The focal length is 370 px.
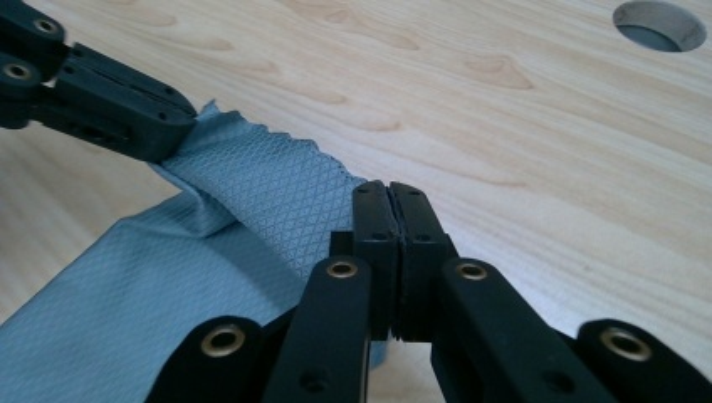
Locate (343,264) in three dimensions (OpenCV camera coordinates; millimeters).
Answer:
(-2, 13, 73)

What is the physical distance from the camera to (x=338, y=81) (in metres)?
0.202

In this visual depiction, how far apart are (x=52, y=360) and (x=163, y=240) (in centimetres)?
5.3

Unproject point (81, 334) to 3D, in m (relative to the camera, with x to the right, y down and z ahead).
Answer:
(-0.094, 0.046, 0.124)

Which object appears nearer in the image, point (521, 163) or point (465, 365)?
point (465, 365)

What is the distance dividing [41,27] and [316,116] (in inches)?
4.31

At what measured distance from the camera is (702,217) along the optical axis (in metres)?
0.154

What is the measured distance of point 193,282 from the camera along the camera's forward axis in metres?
0.140

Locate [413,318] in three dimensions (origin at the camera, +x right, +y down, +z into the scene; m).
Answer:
(0.013, 0.026, 0.080)

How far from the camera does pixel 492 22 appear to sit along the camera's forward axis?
0.223 m

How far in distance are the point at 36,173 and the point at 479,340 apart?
21.7cm

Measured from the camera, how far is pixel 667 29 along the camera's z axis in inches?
8.92

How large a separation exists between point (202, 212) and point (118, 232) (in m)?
0.039

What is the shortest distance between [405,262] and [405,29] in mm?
187

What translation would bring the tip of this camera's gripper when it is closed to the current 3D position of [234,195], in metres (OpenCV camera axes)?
(-0.047, -0.008, 0.003)

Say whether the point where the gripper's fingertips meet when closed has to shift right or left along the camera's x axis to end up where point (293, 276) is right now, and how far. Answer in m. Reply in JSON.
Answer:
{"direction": "left", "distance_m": 0.033}

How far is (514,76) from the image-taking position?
0.655 feet

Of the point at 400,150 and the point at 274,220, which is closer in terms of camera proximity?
the point at 274,220

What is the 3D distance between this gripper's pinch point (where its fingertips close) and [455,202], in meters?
0.061

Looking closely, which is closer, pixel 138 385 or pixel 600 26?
pixel 138 385

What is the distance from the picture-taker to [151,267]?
145 millimetres

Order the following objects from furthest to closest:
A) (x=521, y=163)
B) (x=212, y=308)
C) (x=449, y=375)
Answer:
1. (x=521, y=163)
2. (x=212, y=308)
3. (x=449, y=375)

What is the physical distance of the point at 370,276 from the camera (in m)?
0.070

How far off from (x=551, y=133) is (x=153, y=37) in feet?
0.782

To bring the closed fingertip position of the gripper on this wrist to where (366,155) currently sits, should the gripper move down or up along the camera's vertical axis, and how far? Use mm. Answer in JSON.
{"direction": "up", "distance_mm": 29}

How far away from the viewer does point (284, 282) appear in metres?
0.137

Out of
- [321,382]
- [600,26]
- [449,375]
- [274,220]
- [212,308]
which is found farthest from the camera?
[600,26]
